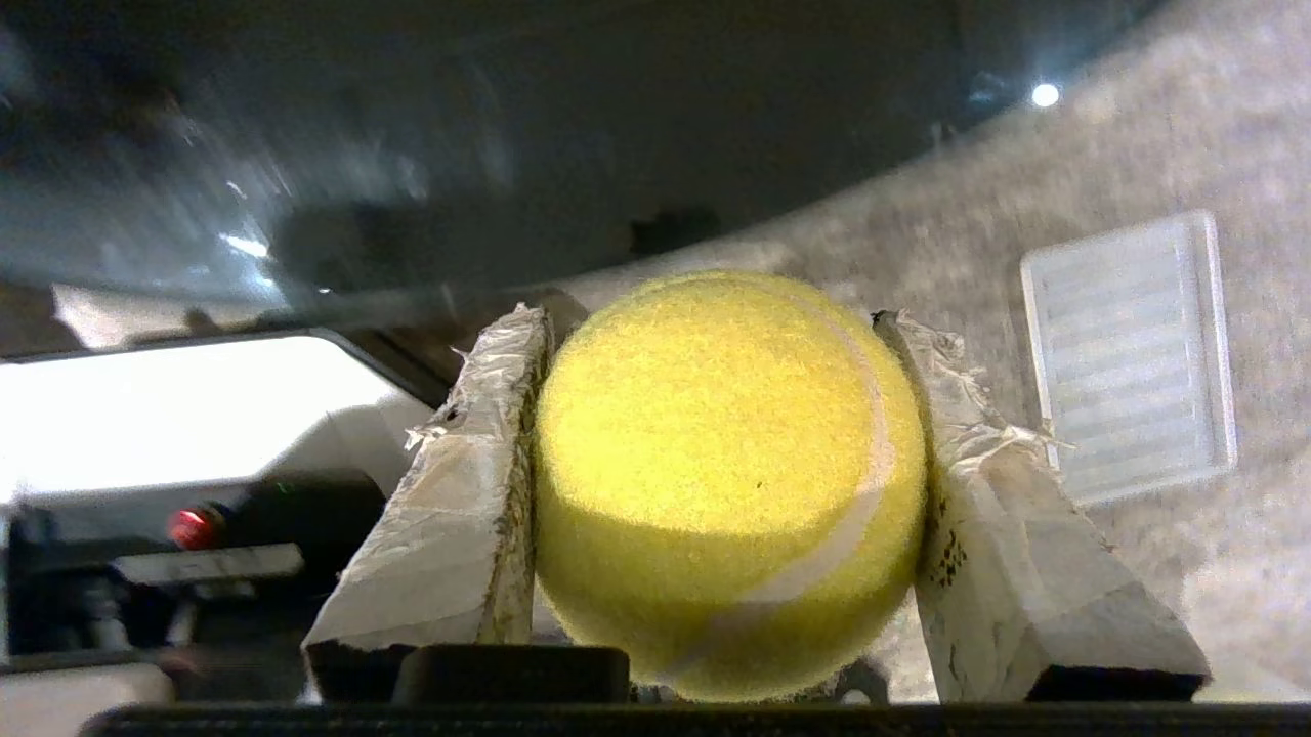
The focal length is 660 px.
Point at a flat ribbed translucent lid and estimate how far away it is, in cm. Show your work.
Location: (1128, 359)
Endpoints: (1115, 230), (1152, 490)
Apparent span = sqrt((1152 - 1115)^2 + (490 - 230)^2) = 263 px
Physical span ≈ 27.0 cm
Depth = focal length * physical span / apparent span = 660 * 27.0 / 263 = 67.8 cm
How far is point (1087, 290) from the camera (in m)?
0.645
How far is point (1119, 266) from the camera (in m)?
0.641
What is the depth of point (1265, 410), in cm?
65.8
